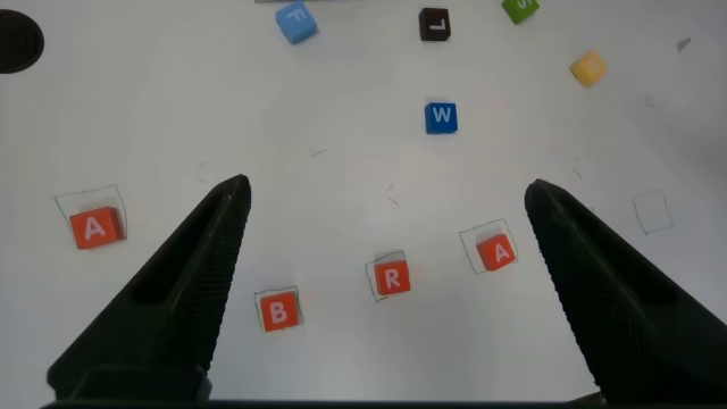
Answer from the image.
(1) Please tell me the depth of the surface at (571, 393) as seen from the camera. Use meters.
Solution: 0.394 m.
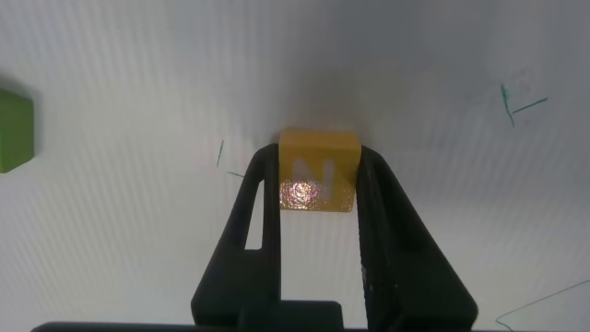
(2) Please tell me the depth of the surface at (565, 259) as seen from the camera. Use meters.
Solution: 0.143 m.
